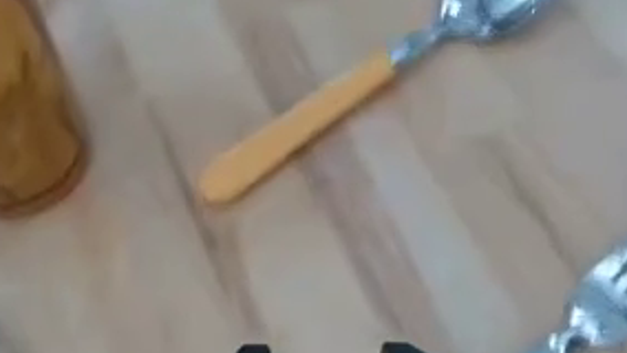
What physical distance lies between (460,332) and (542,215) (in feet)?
0.18

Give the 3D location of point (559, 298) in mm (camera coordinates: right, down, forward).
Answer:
(86, 43, 254)

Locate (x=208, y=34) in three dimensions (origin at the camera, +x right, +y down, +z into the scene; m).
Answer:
(-0.048, -0.064, 0.329)

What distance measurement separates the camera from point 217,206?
0.28m

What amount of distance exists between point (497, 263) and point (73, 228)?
6.43 inches

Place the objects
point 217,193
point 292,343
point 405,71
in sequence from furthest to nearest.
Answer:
1. point 405,71
2. point 217,193
3. point 292,343

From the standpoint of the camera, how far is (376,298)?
0.26 metres

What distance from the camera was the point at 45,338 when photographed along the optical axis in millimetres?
255

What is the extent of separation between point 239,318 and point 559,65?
0.17 meters

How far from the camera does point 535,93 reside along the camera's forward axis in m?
0.30

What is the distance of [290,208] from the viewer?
0.915ft

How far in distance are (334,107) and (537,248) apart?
0.10 m

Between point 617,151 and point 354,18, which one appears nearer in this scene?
point 617,151

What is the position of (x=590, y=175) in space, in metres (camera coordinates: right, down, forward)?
(0.104, 0.000, 0.280)

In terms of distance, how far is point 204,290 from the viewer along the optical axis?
0.860 ft

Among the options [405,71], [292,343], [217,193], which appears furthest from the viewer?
[405,71]

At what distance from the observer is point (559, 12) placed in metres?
0.32

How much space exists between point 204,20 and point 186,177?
8.4 centimetres

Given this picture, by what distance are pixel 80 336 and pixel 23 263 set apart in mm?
42

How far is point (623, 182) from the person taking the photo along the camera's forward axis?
27.8 cm

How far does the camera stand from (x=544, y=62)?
30.9 centimetres

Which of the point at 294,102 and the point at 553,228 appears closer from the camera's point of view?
the point at 553,228

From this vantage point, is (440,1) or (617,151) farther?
(440,1)
